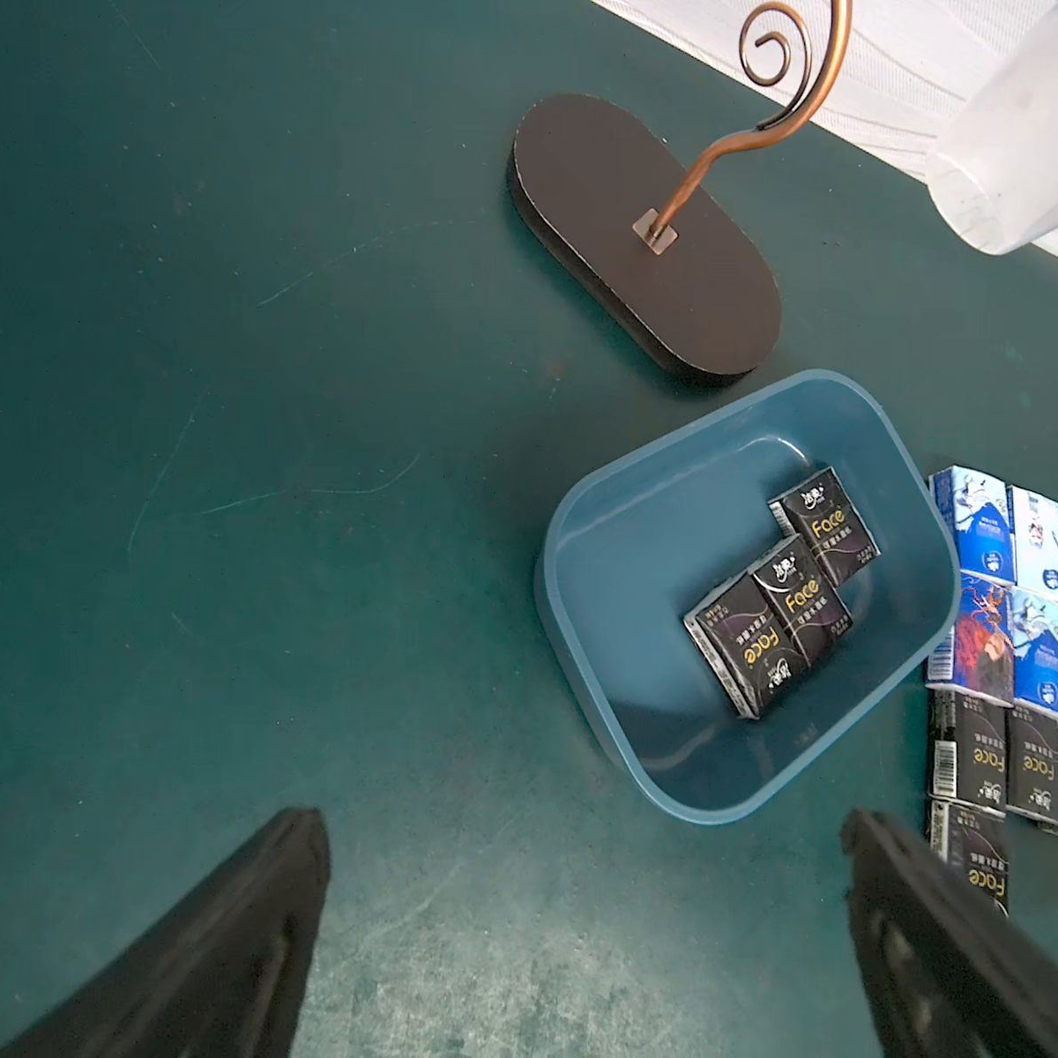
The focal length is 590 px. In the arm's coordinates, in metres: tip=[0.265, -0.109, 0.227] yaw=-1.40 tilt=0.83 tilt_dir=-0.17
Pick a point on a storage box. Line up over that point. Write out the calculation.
Storage box: pixel (629, 549)
Spot straight below the gripper: (438, 758)
Error right in the image ≈ 0.102 m
Error up in the image ≈ 0.106 m
Image right, in the arm's axes = (cos(yaw), sin(yaw)) = (cos(-1.40), sin(-1.40)) = (0.170, -0.985)
Image up, in the arm's axes = (-sin(yaw), cos(yaw)) = (0.985, 0.170)
Move = error right · image right + error up · image up = 0.102 · (0.170, -0.985) + 0.106 · (0.985, 0.170) = (0.122, -0.082) m
Goal = tip + move = (0.265, -0.109) + (0.122, -0.082) = (0.387, -0.191) m
Distance to move = √(0.122² + (-0.082)²) = 0.147 m
Lined up before the move (within 0.02 m)? 0.147 ≥ 0.02, so no
